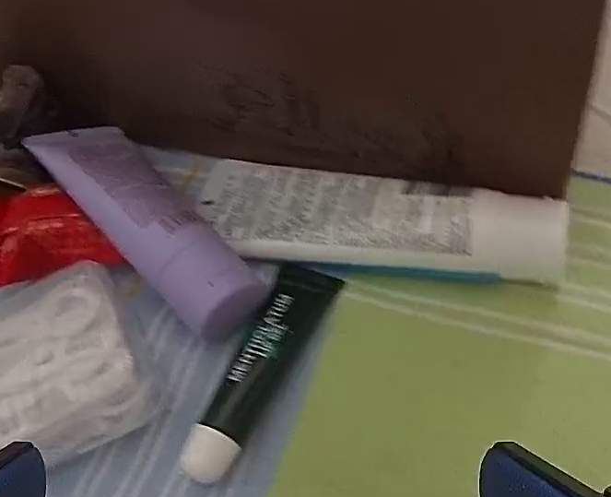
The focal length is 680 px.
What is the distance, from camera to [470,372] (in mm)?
215

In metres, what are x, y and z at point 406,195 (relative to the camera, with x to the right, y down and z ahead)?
(0.034, -0.018, 0.230)

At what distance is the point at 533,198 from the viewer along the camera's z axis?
8.64 inches

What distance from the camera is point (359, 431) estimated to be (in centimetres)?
21.0

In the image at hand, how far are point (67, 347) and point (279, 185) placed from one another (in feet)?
0.321

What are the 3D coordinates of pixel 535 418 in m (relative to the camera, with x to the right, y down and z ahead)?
(0.073, 0.052, 0.203)

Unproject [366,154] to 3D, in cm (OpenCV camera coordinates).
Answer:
(2.2, -3.3, 24.1)

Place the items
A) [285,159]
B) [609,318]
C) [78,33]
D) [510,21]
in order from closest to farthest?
[510,21] < [609,318] < [78,33] < [285,159]

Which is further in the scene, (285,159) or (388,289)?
(285,159)

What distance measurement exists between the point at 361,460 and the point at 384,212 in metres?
0.081

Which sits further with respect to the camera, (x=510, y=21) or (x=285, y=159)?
(x=285, y=159)

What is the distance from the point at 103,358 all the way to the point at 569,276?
0.159 metres

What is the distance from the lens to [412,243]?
0.223m

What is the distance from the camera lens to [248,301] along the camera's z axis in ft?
0.740

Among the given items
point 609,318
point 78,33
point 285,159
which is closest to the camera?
point 609,318

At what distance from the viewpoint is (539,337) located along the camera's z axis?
218 mm

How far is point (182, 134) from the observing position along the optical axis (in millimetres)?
273

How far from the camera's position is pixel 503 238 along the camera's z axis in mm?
213

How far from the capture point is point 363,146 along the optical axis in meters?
0.238

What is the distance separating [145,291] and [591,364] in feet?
0.525

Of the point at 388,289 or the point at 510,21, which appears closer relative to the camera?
the point at 510,21

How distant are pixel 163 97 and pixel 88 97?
41mm

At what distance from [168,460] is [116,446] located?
0.77 inches
